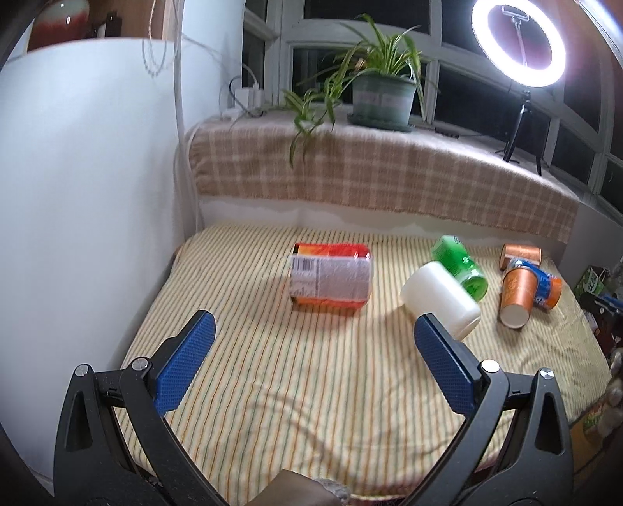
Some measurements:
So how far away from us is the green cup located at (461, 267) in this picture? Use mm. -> 297 mm
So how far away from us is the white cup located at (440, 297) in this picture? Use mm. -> 245 mm
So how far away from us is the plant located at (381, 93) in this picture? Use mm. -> 382 mm
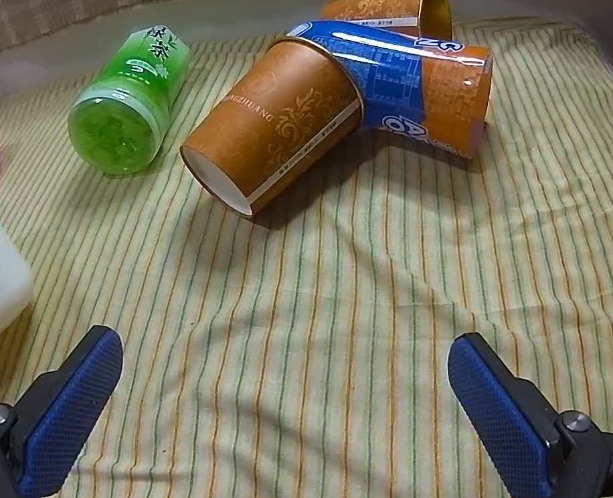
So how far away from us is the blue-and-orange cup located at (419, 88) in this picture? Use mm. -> 194 mm
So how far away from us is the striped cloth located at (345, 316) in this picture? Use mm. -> 186 mm
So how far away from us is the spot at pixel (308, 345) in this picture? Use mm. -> 181 mm
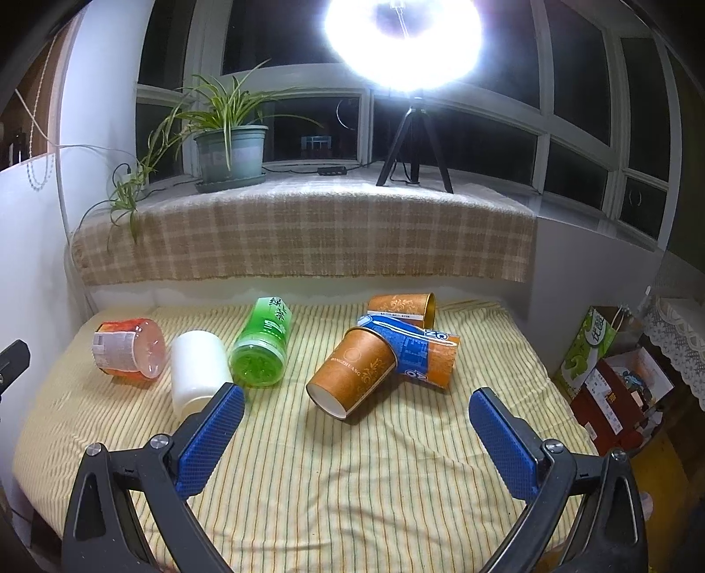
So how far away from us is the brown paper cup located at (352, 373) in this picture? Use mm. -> 259 mm
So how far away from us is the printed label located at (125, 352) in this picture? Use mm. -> 242 mm
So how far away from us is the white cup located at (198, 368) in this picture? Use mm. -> 233 mm
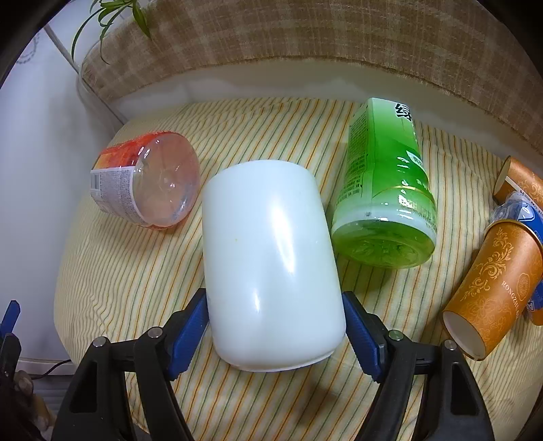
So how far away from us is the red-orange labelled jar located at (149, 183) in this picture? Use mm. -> 133 mm
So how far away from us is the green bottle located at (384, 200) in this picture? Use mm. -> 88 mm
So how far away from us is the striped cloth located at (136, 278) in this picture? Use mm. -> 174 mm
